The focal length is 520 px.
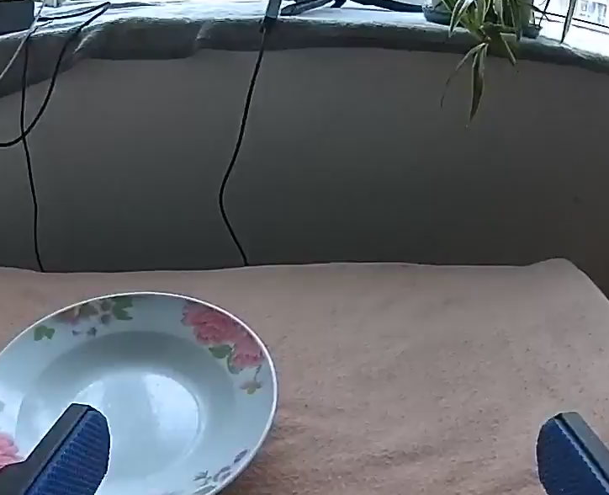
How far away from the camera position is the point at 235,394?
0.29m

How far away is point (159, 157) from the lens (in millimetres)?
523

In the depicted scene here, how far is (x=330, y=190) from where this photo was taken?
1.828 ft

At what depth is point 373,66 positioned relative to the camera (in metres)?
0.50

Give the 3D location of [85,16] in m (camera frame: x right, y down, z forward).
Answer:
(-0.247, -0.261, 0.505)

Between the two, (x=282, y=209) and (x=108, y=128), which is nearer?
(x=108, y=128)

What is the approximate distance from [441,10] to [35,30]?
45.9 centimetres

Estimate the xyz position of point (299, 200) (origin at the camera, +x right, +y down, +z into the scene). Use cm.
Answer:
(-0.5, -5.1, 56.0)

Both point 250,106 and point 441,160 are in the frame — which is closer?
point 250,106

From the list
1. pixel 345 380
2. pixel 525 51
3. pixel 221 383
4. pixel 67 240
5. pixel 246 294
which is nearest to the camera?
pixel 221 383

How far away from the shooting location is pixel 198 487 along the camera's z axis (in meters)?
0.22

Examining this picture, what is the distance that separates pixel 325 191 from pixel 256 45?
0.567 ft

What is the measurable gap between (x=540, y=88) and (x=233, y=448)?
49.4 centimetres

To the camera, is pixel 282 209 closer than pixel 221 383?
No

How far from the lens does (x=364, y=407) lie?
1.004 ft

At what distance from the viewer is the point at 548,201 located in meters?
0.59

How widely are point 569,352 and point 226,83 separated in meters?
0.40

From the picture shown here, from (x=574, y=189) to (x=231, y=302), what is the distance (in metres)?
0.46

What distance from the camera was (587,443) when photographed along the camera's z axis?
0.08 meters

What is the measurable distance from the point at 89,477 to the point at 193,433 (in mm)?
194

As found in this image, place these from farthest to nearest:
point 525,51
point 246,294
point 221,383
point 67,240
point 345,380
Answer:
point 67,240, point 525,51, point 246,294, point 345,380, point 221,383

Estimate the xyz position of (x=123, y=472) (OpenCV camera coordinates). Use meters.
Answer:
(-0.099, 0.121, 0.250)

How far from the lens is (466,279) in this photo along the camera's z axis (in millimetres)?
434
